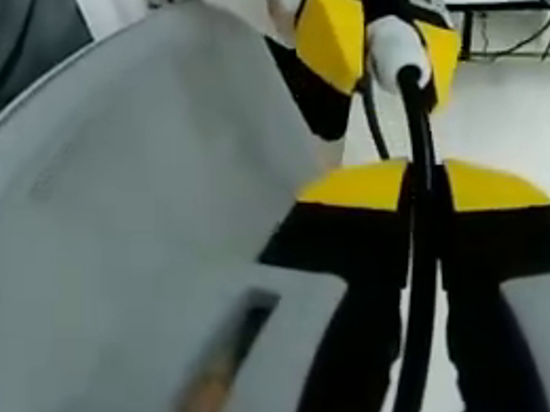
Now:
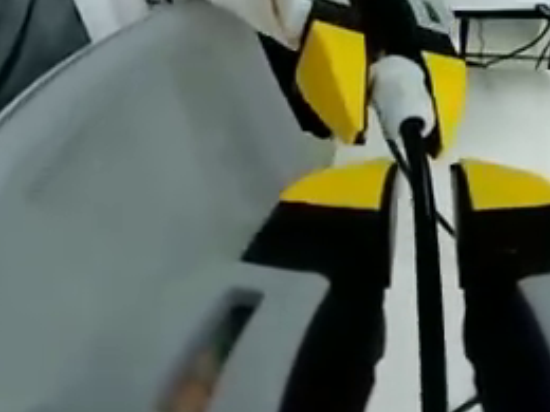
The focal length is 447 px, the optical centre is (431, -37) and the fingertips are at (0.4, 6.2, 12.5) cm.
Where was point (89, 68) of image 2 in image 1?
[92, 67]
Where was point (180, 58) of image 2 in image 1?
[184, 57]
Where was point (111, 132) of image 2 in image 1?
[114, 131]
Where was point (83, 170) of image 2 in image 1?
[87, 170]
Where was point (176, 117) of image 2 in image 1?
[181, 117]
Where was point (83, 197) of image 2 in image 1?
[87, 198]
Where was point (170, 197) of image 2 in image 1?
[177, 198]
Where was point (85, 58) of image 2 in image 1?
[87, 56]
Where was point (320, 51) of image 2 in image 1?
[319, 12]
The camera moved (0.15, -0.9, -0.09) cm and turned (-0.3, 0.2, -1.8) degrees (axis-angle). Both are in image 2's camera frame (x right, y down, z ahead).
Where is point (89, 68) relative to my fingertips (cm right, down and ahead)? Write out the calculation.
Same point in image 1: (92, 67)
Lens distortion: too large to triangulate
Depth by eye ≈ 21.5 cm
Right of the camera ≈ -21.5 cm
Down from the camera ≈ 6.7 cm
Offset = (right, down, depth) − fingertips = (-21.5, 6.7, 21.5) − (0.4, 6.2, 12.5) = (-21.9, 0.5, 9.0) cm
If I closed now, would that point be between the fingertips? no
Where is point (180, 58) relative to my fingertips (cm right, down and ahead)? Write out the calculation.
Same point in image 1: (184, 57)
Lens distortion: too large to triangulate
Depth by eye ≈ 30.1 cm
Right of the camera ≈ -19.3 cm
Down from the camera ≈ 7.3 cm
Offset = (right, down, depth) − fingertips = (-19.3, 7.3, 30.1) − (0.4, 6.2, 12.5) = (-19.7, 1.1, 17.6) cm
If I closed now, would that point be between the fingertips? no
